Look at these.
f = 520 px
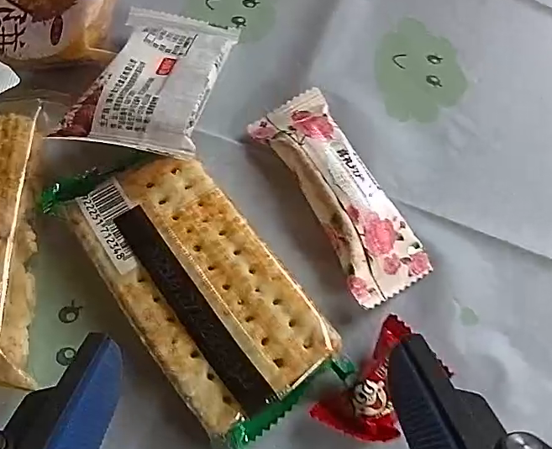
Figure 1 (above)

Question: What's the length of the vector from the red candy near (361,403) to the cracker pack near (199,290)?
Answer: around 5.7 cm

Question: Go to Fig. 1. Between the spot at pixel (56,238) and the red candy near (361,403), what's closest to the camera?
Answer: the red candy near (361,403)

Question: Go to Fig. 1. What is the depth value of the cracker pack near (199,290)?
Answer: around 14.7 cm

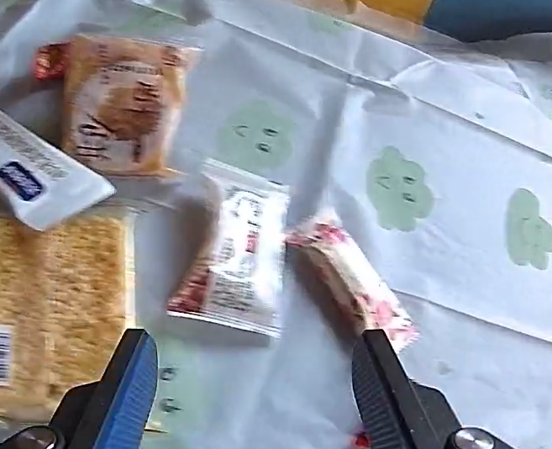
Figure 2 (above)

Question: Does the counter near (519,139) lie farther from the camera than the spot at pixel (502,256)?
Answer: yep

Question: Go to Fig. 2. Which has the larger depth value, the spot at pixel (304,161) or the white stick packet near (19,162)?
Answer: the spot at pixel (304,161)

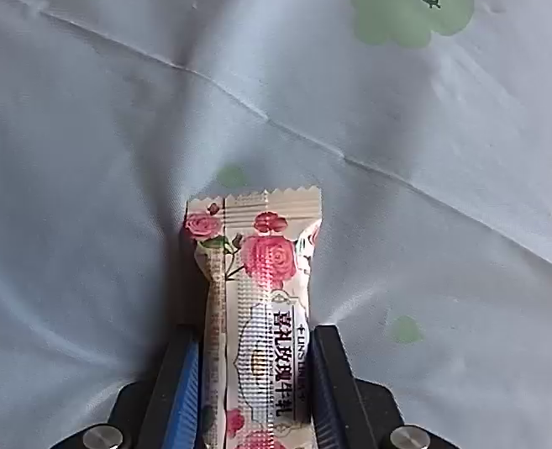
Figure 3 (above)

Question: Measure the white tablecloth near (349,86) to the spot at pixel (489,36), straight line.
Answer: around 5.8 cm

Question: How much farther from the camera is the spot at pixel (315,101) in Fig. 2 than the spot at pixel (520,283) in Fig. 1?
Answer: 16.3 cm

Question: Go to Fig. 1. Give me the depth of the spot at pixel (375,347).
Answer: around 15.9 cm

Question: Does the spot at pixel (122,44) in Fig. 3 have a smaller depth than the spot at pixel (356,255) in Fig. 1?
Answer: yep

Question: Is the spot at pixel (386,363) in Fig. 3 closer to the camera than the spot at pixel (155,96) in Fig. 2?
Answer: yep

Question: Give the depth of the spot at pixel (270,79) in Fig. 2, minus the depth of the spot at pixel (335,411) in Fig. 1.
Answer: 19.7 cm

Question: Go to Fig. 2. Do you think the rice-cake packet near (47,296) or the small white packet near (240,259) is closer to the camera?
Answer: the rice-cake packet

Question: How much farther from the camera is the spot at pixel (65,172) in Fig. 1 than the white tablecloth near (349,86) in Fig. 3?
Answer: 3.2 cm

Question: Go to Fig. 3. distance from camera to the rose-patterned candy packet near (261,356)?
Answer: around 11.1 cm

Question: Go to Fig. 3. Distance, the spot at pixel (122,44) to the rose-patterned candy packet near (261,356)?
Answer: around 9.7 cm

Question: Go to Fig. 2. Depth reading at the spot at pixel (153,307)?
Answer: around 22.7 cm

